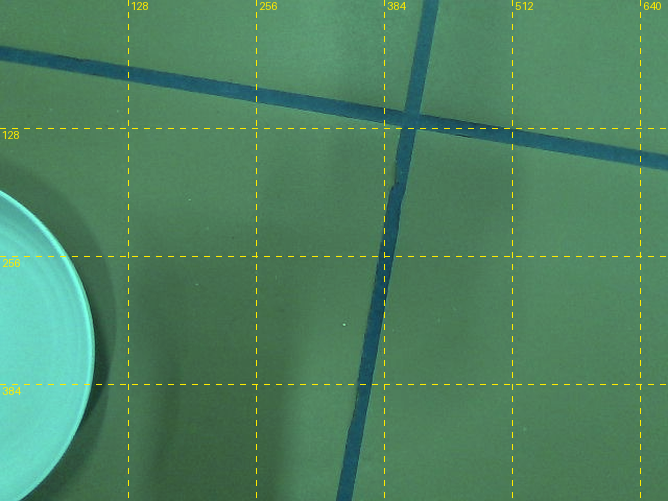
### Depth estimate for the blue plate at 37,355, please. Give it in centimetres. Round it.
32 cm.

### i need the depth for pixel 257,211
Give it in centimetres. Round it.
Approximately 32 cm.

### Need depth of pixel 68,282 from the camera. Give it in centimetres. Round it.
The camera is 31 cm from pixel 68,282.

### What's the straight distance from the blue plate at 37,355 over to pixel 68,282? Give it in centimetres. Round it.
6 cm

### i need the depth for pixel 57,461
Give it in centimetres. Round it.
Roughly 30 cm.

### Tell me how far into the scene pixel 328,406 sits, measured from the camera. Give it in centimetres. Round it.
32 cm from the camera.

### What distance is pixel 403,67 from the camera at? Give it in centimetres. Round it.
Its depth is about 32 cm.

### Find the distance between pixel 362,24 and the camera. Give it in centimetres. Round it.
It's 32 cm away.

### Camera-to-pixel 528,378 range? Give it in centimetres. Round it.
Estimated at 32 cm.

